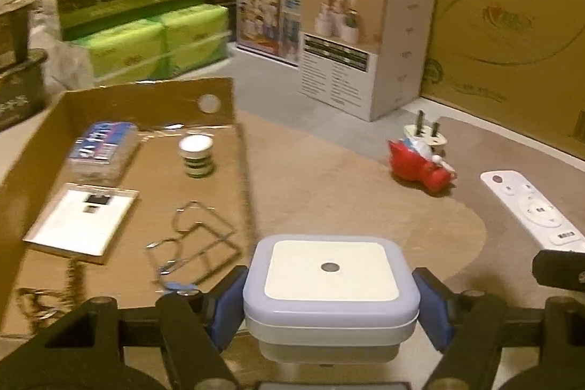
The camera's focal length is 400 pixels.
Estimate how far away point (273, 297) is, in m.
0.12
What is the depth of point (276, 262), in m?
0.13
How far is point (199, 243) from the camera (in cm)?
31.2
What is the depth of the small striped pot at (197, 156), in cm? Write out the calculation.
Real size ≈ 4.4 cm
Edges: (195, 134), (196, 178)
Size in pixels = √((196 - 195)² + (178 - 134)²) = 44 px
Distance = focal length × real size / size in pixels = 400 × 4.4 / 44 = 40.0 cm
